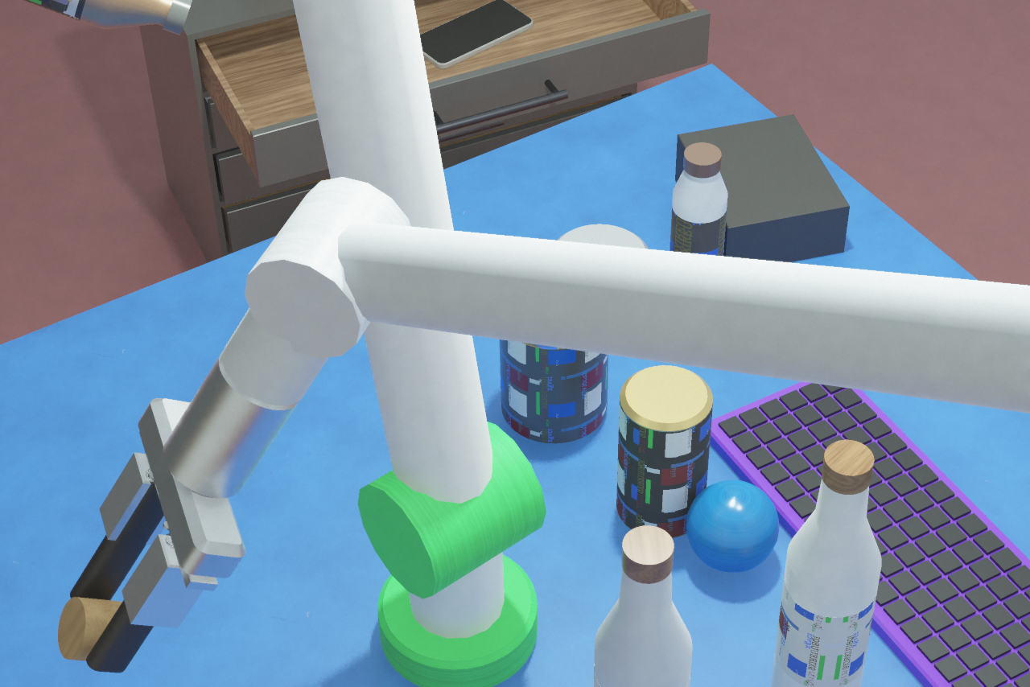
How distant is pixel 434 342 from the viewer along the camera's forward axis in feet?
3.820

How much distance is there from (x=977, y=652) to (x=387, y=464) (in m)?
0.461

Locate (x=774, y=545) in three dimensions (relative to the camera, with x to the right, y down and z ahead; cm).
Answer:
(18.5, 14.4, 138.2)

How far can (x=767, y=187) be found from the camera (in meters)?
1.644

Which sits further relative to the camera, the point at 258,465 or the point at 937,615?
the point at 258,465

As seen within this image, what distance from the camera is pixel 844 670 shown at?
1269 millimetres

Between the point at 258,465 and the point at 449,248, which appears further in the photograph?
the point at 258,465

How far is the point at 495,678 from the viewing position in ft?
4.344

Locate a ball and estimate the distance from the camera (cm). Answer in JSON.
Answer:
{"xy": [732, 526], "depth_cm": 135.9}

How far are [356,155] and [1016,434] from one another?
65.5cm

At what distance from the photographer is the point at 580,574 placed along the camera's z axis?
1.405 meters

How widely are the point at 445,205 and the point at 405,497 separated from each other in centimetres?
20.4

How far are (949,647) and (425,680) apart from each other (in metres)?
0.362

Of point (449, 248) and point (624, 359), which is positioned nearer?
point (449, 248)

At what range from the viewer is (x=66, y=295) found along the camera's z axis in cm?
257.0

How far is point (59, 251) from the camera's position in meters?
2.636

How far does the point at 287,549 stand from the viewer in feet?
4.682

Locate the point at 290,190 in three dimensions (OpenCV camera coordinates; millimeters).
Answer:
(-286, -195, 2459)
